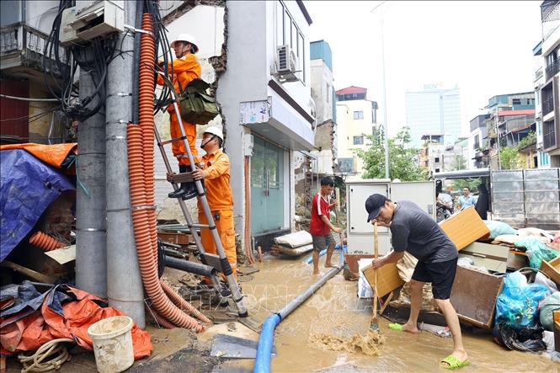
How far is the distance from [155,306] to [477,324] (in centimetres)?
355

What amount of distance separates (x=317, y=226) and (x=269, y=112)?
3147mm

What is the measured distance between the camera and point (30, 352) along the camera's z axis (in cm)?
282

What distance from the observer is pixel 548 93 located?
27625 millimetres

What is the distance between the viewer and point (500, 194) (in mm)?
11531

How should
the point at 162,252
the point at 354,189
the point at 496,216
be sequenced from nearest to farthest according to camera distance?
the point at 162,252 < the point at 354,189 < the point at 496,216

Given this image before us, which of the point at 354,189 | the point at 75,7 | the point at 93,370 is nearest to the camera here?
the point at 93,370

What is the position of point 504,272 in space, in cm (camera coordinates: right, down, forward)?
(289, 110, 445)

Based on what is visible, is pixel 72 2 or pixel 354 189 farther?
pixel 354 189

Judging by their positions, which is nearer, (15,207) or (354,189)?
(15,207)

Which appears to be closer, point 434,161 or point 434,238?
point 434,238

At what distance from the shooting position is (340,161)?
3803 cm

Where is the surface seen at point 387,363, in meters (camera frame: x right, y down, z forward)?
(1.04, 1.71, 3.34)

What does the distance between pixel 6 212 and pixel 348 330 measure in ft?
12.4

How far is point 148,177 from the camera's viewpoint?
3385 mm

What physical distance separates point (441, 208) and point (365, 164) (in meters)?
9.34

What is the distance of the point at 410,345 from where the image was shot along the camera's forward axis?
3773 mm

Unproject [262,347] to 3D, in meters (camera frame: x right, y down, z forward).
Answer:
(-0.16, 1.48, 3.19)

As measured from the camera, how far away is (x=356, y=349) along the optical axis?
3.61m

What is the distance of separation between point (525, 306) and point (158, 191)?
7.50m

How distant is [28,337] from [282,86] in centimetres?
830

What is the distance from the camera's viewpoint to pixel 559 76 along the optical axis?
82.1ft

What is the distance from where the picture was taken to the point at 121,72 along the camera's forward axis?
3.35 metres
